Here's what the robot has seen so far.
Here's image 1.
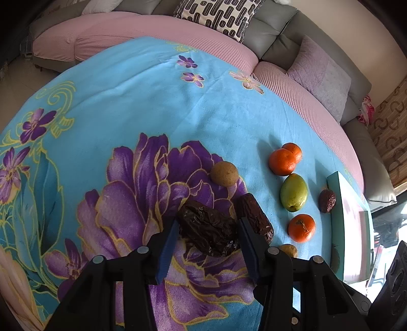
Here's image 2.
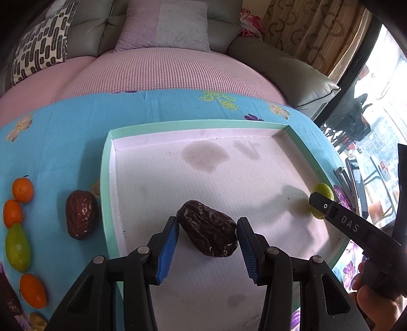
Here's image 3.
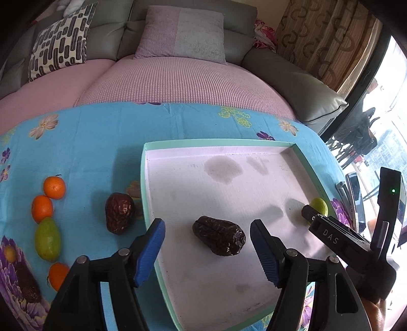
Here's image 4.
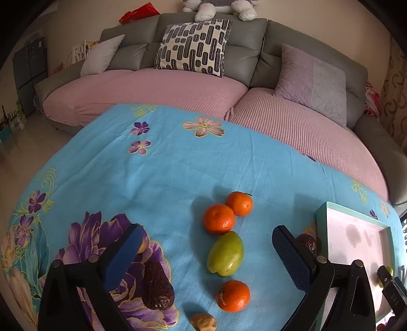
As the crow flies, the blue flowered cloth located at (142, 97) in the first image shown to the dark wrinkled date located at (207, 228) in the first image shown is 163 mm.
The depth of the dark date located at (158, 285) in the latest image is 117 mm.
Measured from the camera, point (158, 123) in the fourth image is 307 mm away.
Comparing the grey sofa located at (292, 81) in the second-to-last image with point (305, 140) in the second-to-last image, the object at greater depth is the grey sofa located at (292, 81) in the second-to-last image.
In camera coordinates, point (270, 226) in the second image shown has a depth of 160 mm.
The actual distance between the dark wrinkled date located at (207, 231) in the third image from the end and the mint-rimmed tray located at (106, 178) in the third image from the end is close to 95 mm.
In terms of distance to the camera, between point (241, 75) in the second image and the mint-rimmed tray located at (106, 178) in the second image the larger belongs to point (241, 75) in the second image.
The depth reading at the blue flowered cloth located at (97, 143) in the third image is 197 mm.
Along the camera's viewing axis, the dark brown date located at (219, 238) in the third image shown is 141 mm out.
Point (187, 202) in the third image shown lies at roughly 186 mm from the camera.
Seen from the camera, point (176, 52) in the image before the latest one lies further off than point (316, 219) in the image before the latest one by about 319 mm.
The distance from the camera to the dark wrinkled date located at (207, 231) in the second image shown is 105 mm.
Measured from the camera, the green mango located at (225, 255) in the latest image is 140 mm away.
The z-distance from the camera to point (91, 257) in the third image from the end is 97 mm.
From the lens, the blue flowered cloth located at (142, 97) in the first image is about 158 mm away.
